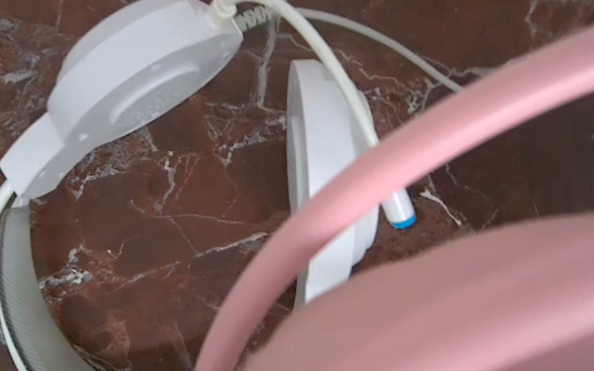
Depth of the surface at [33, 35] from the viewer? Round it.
around 11 inches
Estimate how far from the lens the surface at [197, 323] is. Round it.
around 11 inches
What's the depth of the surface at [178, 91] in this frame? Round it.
around 10 inches
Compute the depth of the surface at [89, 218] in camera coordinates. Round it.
around 11 inches
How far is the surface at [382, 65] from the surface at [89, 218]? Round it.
around 8 inches
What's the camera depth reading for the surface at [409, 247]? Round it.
around 12 inches
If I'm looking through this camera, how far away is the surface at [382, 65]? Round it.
around 12 inches
